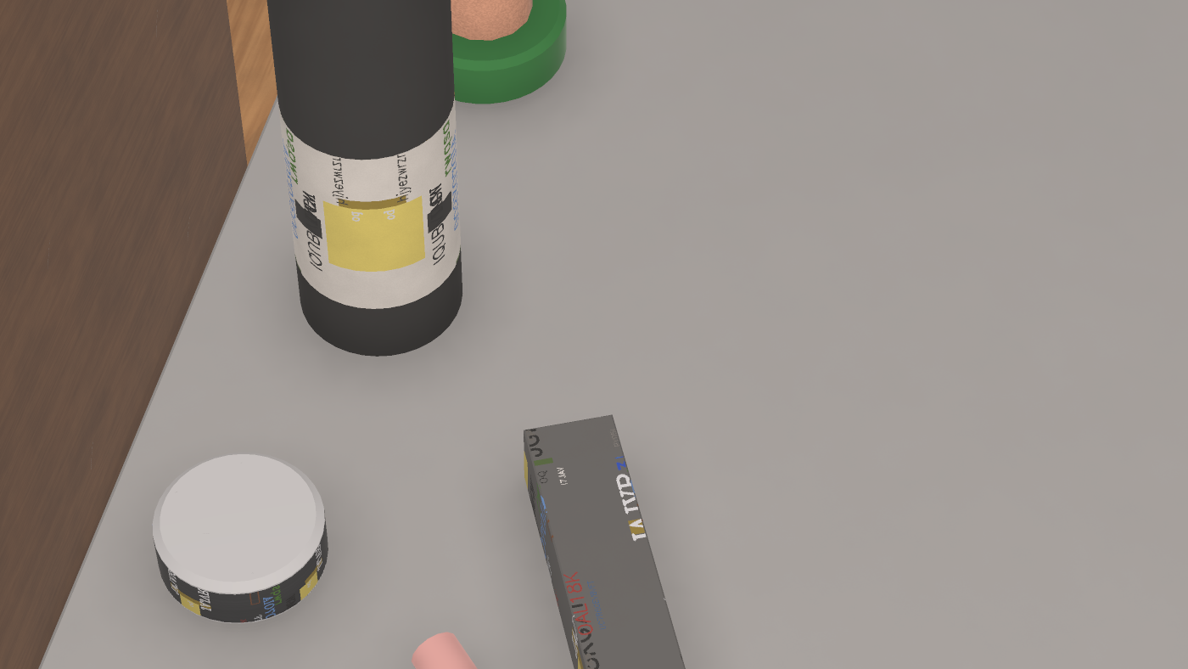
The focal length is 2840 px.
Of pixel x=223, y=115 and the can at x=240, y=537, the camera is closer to the can at x=240, y=537.
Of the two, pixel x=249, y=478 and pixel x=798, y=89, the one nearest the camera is pixel x=249, y=478.
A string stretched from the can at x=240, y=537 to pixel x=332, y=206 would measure seventeen centimetres.
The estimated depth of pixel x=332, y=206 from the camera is one hundred forty-two centimetres.
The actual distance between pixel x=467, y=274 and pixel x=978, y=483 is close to thirty centimetres.
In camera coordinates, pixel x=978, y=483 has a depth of one hundred forty-six centimetres.
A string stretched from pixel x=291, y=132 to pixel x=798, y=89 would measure thirty-six centimetres.
